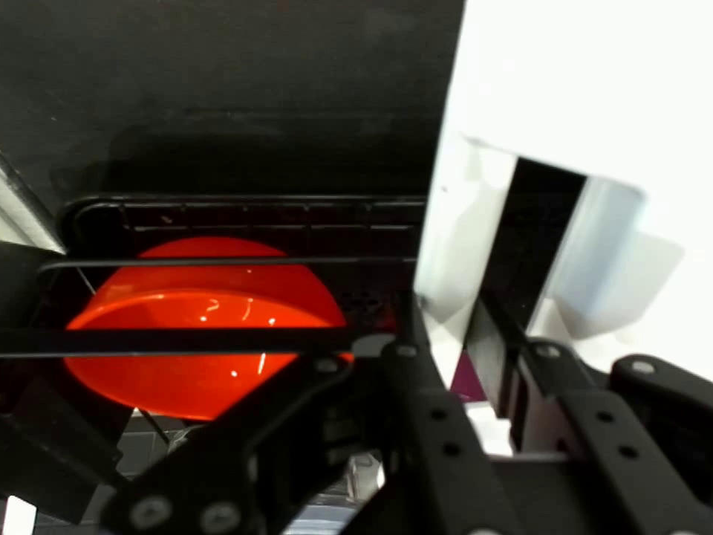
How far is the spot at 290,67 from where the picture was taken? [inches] I'd say 9.4 in.
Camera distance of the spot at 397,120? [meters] Roughly 0.265 m.
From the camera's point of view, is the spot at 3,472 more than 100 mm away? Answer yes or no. Yes.
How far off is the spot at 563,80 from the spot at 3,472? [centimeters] Approximately 26.2 cm.
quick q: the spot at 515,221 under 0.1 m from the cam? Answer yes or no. No.
